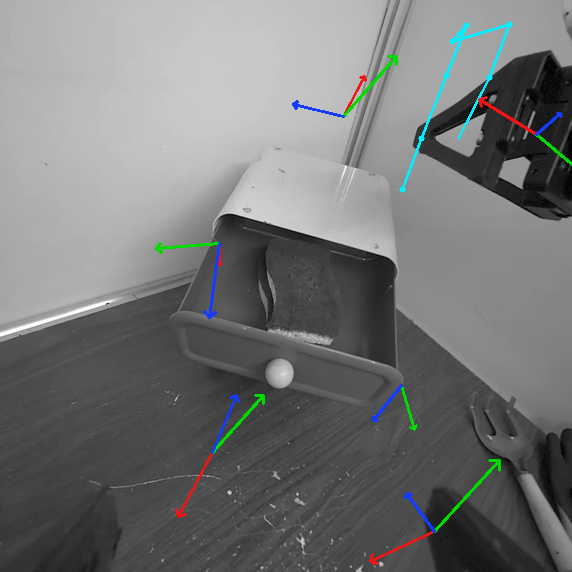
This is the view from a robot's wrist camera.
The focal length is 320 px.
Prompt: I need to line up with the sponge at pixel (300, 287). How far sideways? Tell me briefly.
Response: Approximately 0.033m to the right.

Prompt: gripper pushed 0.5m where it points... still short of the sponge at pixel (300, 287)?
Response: no

